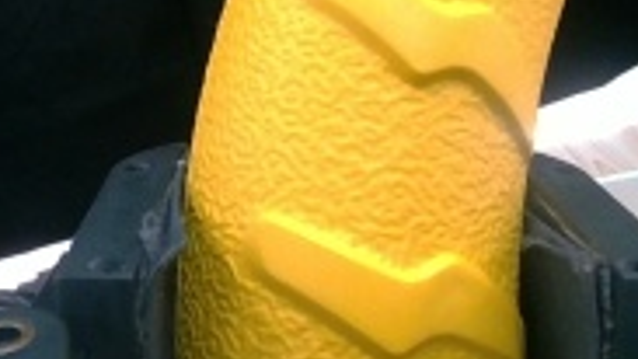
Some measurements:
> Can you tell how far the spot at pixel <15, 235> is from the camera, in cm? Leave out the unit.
126.6
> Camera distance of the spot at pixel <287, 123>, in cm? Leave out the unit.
7.5
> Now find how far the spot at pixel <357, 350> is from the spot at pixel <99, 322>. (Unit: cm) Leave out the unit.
2.4
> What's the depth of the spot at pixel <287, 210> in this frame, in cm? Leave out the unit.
7.5
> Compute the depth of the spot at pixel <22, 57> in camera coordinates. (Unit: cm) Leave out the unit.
111.5
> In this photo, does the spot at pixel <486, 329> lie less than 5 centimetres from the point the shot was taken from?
No
